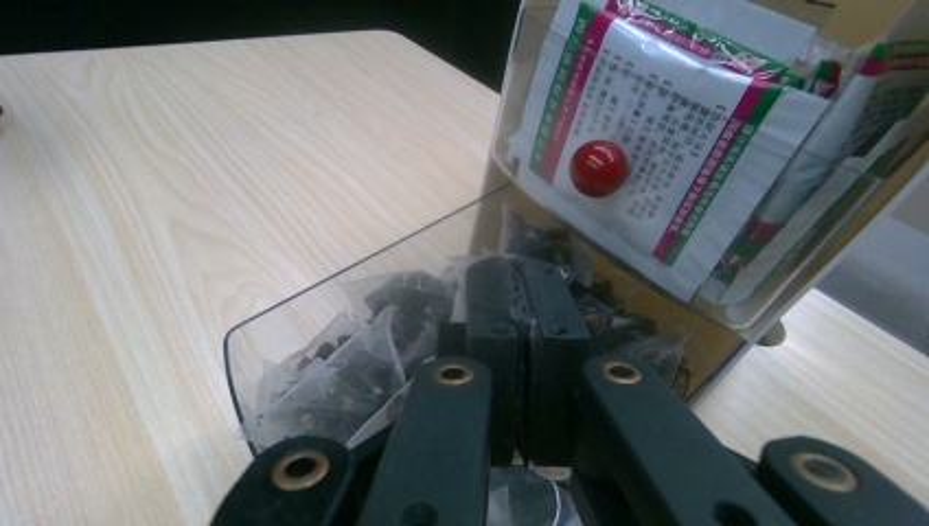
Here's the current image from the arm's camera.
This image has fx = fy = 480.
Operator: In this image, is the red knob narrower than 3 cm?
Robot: yes
